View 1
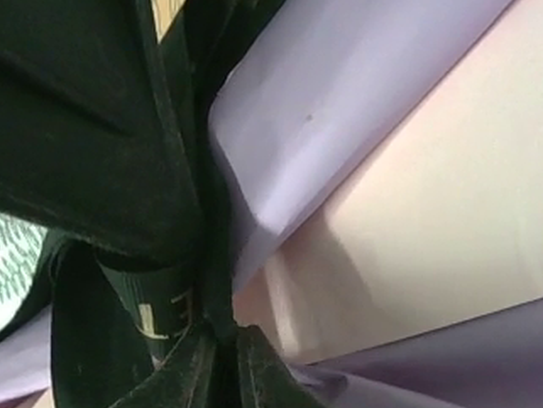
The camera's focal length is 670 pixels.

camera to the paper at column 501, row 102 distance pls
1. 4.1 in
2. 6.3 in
2.
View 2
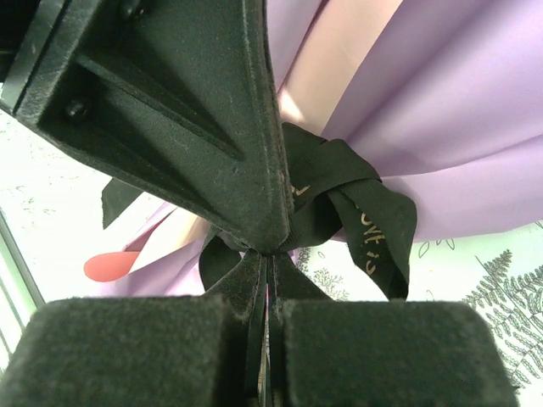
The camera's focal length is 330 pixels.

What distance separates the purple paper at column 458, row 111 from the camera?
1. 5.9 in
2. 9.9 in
1.
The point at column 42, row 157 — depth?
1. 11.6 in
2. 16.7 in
1.
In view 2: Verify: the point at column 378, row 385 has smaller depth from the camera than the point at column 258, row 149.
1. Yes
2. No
1.
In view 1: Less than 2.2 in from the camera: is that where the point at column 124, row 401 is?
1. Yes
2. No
2.
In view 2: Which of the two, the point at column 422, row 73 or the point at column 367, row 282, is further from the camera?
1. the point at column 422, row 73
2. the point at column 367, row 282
2.
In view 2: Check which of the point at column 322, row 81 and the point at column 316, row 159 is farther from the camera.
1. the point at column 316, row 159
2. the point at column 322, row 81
2.
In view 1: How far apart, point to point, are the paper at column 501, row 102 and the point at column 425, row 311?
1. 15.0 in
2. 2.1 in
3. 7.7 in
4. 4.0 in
2.
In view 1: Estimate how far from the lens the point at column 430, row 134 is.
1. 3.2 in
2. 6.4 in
2.
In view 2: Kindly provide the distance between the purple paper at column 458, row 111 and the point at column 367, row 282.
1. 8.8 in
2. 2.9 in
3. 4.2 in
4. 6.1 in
3.
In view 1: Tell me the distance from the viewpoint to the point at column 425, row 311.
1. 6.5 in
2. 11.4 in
1.
